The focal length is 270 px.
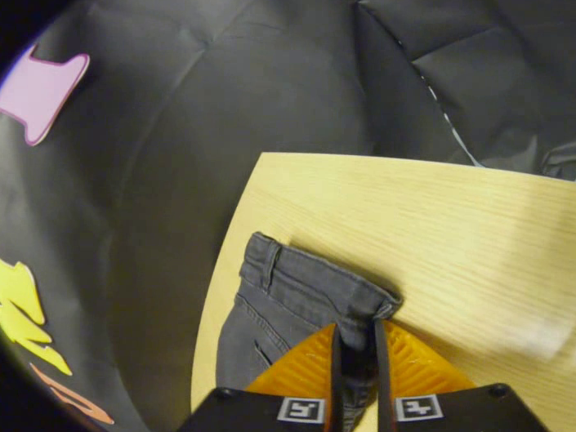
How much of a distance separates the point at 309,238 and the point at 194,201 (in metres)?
0.276

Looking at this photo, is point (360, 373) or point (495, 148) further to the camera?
point (495, 148)

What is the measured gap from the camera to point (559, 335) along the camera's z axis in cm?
5.1

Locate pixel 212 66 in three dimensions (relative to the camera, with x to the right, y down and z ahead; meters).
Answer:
(-0.150, -0.283, 0.373)

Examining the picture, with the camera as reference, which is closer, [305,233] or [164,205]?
[305,233]

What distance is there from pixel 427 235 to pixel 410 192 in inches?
1.36

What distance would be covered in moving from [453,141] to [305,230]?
700mm

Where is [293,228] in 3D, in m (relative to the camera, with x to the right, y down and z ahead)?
(0.005, 0.013, 0.253)

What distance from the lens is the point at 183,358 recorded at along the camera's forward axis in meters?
0.465

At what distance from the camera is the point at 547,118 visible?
0.395m

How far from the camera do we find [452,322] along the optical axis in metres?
0.098

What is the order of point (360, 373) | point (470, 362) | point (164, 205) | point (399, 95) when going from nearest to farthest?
point (470, 362)
point (360, 373)
point (164, 205)
point (399, 95)

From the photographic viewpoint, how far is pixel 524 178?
85 millimetres

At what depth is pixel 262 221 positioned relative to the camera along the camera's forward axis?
1.062 ft

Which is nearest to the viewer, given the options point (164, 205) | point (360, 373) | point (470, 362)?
point (470, 362)

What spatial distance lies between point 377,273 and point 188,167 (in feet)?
1.207

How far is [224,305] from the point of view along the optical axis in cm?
36.8

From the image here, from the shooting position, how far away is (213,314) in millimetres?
405

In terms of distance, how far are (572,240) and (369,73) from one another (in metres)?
0.502

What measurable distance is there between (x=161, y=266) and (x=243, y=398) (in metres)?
0.405

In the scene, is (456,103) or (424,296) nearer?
(424,296)

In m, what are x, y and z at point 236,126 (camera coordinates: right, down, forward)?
(-0.096, -0.172, 0.427)

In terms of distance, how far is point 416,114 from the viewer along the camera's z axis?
21.26 inches
